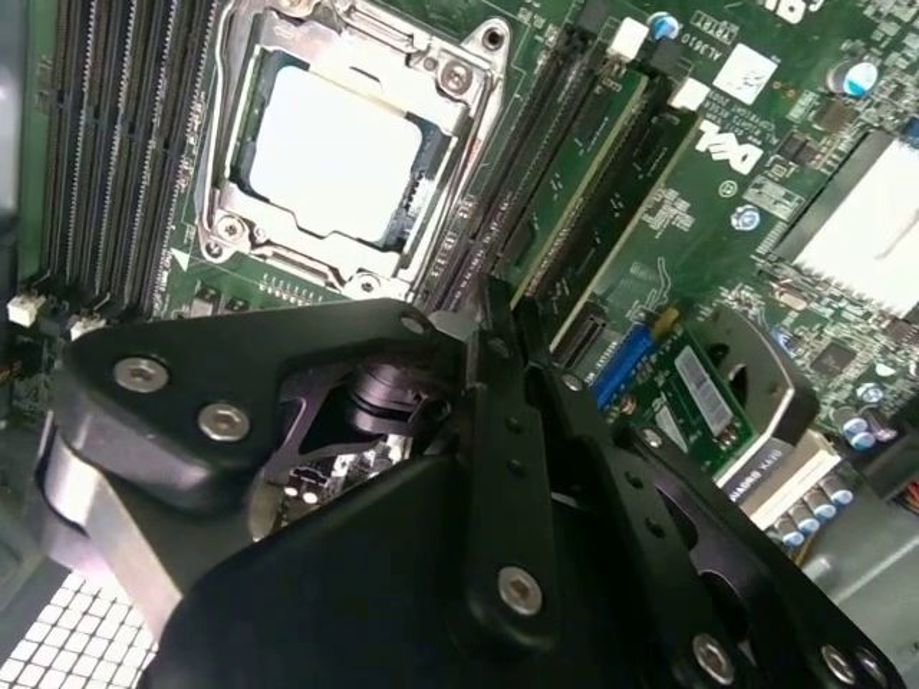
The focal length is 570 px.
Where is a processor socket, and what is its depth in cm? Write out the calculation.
Pixel: (352, 125)
Opposite edges: (212, 131), (474, 164)
Size in the image = √((474 - 212)² + (164 - 131)²) = 264 px
Real size ≈ 7.7 cm
Distance from the camera = focal length · real size / size in the image = 570 · 7.7 / 264 = 16.6 cm
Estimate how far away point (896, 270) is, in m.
0.17
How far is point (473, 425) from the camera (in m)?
0.09
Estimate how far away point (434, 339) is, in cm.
11.7
